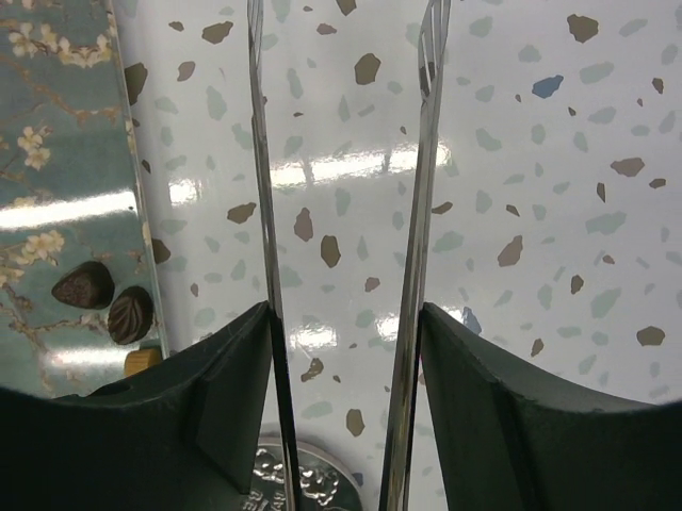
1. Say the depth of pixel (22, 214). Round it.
about 10 inches
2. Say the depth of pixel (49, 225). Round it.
about 10 inches
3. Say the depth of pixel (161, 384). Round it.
about 3 inches
